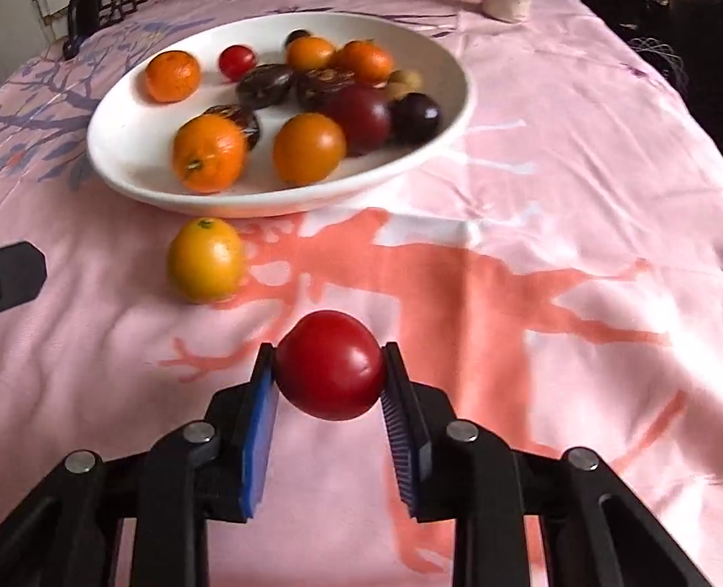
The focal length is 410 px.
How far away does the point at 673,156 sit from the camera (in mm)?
230

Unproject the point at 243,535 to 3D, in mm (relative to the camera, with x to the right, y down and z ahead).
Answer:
(-39, 87, 121)

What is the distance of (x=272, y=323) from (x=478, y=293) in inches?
3.50

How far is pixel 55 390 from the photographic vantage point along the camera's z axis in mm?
145

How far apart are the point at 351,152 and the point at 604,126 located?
200mm

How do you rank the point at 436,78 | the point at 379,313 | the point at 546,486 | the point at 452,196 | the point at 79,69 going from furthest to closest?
the point at 79,69 > the point at 436,78 > the point at 452,196 > the point at 379,313 > the point at 546,486

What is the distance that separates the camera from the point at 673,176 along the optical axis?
8.56 inches

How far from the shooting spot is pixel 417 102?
0.209 m

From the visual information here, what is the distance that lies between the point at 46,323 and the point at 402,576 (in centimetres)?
20.0

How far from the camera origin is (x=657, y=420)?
134mm

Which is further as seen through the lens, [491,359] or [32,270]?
[491,359]

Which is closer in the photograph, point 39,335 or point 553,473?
point 553,473

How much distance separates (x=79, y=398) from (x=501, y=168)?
0.830 feet

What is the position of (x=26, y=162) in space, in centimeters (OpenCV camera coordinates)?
(-28.2, -10.3, 24.4)

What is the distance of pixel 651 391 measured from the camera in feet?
0.456

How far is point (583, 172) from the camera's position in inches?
8.73

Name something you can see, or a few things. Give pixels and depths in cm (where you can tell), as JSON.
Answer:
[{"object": "red fruit", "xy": [331, 363], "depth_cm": 10.5}, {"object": "plate", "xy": [126, 172]}, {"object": "orange", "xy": [206, 258], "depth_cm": 15.6}]

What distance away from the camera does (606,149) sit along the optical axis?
235mm
